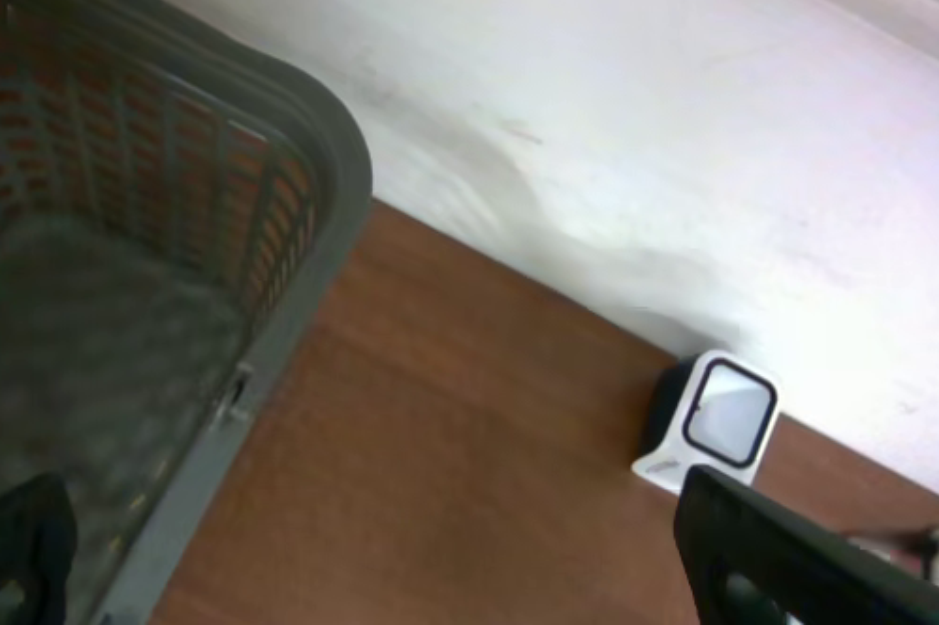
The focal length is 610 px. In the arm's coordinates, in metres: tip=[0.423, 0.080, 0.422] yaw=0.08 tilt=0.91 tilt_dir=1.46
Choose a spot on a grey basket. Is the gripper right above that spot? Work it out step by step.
Grey basket: pixel (332, 162)
Going straight down, the gripper lands at: (243, 558)
Offset right in the image ≈ 0.013 m
Offset up in the image ≈ 0.179 m
Image right, in the arm's axes = (cos(yaw), sin(yaw)) = (cos(0.08), sin(0.08)) = (0.997, 0.080)
Image up, in the arm's axes = (-sin(yaw), cos(yaw)) = (-0.080, 0.997)
Move = offset right × image right + offset up × image up = 0.013 × (0.997, 0.080) + 0.179 × (-0.080, 0.997) = (-0.001, 0.180) m
New position = tip + move = (0.423, 0.080) + (-0.001, 0.180) = (0.422, 0.260) m
Length of the move = √((-0.001)² + 0.180²) = 0.180 m
Lined up (within 0.02 m)? 0.180 ≥ 0.02, so no
